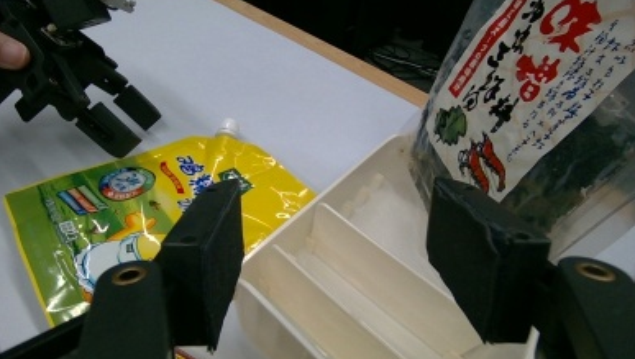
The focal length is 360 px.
Which is nearer in depth, the point at <578, 231> or the point at <89, 115>?
A. the point at <578, 231>
B. the point at <89, 115>
=> A
Is the distance from the camera to the point at <625, 118> smaller than the distance from the camera to the point at <197, 225>?
A. Yes
B. No
=> B
Not the pixel distance, the real one: how far is the tray at <351, 294> from the point at <578, 231>?
A. 308 mm
B. 147 mm
C. 1359 mm
D. 647 mm
=> B
Range to the tray at <351, 294>?
A. 261 mm
B. 133 mm
=> A
Is the camera closer to the point at <95, 176> than to the point at <56, 4>?
A. No
B. Yes
=> A
Find out if the point at <171, 266> is farther than 50 mm from the camera
A. Yes
B. No
=> A
